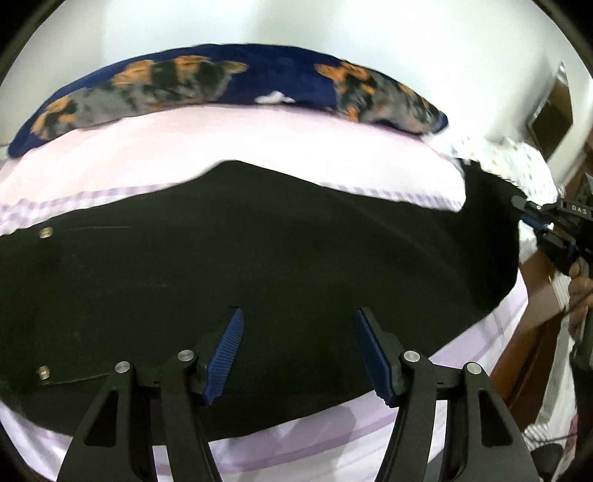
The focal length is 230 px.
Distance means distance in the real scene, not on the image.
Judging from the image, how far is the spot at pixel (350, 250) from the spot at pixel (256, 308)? Approximately 9.9 cm
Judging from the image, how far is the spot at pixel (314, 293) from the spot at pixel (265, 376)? Approximately 7.2 cm
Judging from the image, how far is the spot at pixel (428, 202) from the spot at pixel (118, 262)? Approximately 41.9 cm
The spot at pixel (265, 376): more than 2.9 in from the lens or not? Yes
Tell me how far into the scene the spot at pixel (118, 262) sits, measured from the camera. Approximately 13.4 cm
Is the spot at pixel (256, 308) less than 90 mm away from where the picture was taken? No
